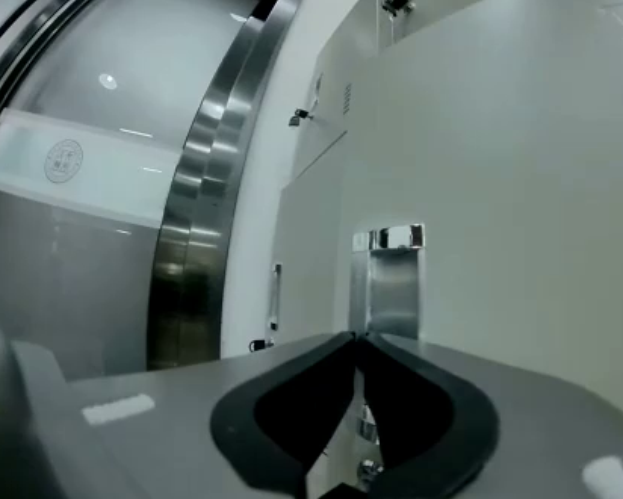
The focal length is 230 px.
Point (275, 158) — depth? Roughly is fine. 20in
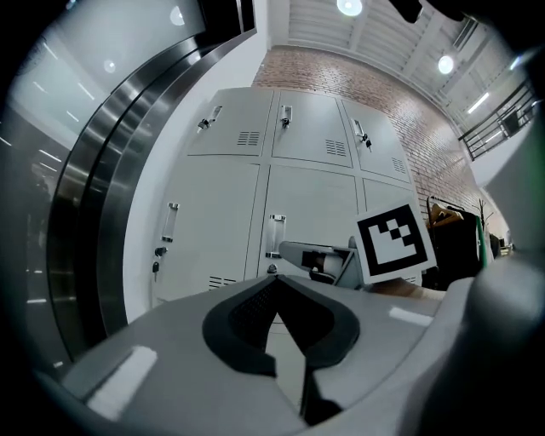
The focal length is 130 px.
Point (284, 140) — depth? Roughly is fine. 15in
